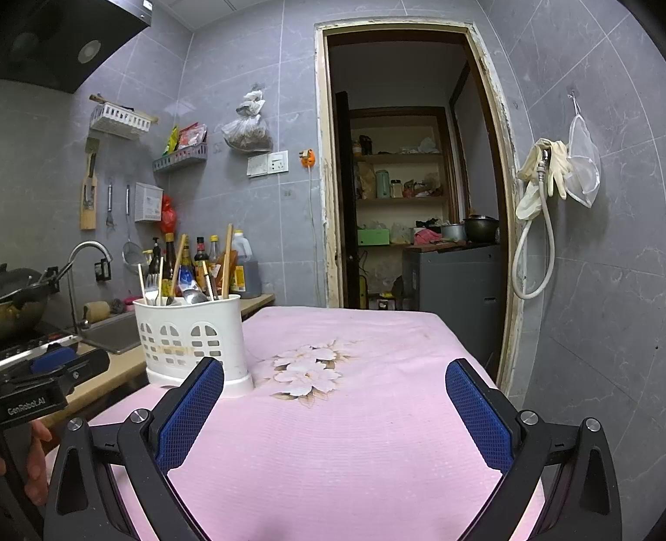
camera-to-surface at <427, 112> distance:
189.5 centimeters.
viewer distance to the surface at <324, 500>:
14.4 centimeters.
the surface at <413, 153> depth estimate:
199.1 centimeters.
